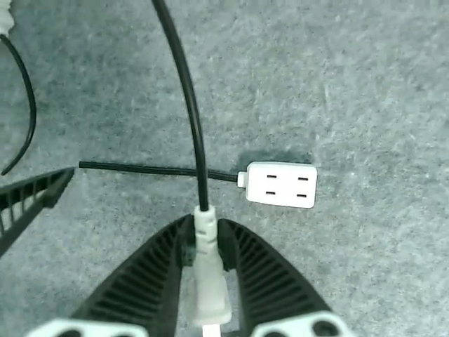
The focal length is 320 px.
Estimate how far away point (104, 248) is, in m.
0.27
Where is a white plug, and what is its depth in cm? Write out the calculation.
Location: (271, 182)
Endpoints: (238, 180), (316, 187)
Span in pixels = sqrt((316 - 238)**2 + (187 - 180)**2) = 78 px
Real span ~ 5.7 cm
Depth = focal length * real span / span in pixels = 320 * 5.7 / 78 = 23.4 cm
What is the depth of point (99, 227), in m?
0.27
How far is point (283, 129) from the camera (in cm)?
23.4
